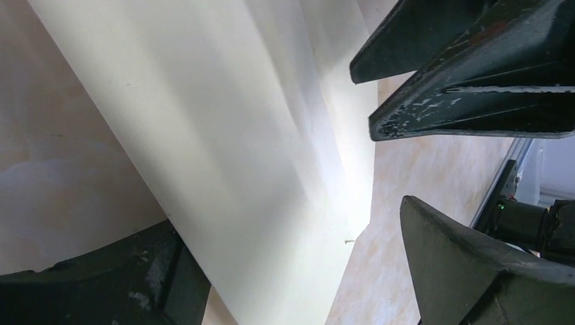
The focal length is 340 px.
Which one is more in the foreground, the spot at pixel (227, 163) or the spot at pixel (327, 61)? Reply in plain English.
Looks like the spot at pixel (227, 163).

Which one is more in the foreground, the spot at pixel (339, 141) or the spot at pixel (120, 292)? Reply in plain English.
Looks like the spot at pixel (120, 292).

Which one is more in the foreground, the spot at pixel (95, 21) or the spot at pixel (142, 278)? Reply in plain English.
Looks like the spot at pixel (142, 278).

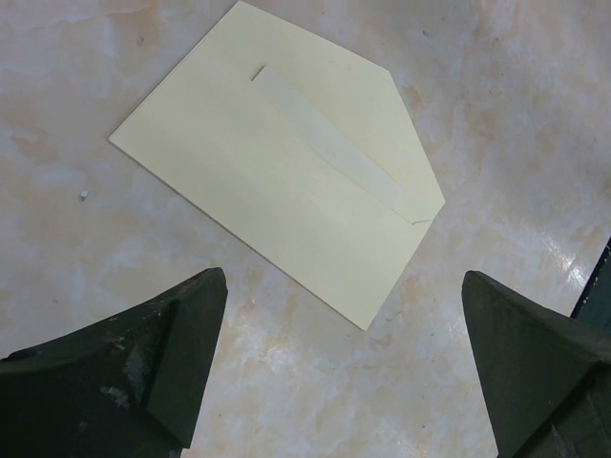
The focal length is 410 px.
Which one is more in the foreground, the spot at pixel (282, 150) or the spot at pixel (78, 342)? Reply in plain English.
Looks like the spot at pixel (78, 342).

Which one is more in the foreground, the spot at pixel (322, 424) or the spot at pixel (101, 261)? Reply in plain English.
Looks like the spot at pixel (101, 261).

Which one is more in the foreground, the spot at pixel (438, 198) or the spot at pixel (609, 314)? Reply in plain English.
Looks like the spot at pixel (438, 198).

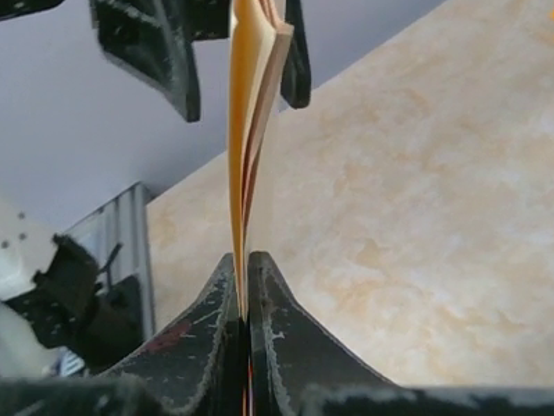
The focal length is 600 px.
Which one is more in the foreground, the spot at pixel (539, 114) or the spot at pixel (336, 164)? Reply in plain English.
Looks like the spot at pixel (539, 114).

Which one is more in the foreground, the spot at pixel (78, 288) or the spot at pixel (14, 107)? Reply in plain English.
Looks like the spot at pixel (78, 288).

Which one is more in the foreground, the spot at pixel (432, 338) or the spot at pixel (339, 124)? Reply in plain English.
Looks like the spot at pixel (432, 338).

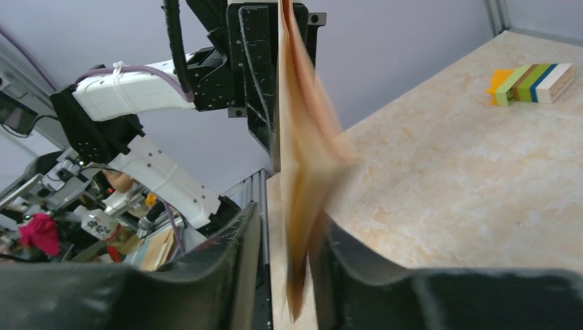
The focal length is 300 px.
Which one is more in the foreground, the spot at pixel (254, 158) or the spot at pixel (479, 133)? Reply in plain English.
Looks like the spot at pixel (479, 133).

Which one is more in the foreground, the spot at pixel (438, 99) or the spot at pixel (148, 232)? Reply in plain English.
Looks like the spot at pixel (438, 99).

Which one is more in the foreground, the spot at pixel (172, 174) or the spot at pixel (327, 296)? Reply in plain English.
Looks like the spot at pixel (327, 296).

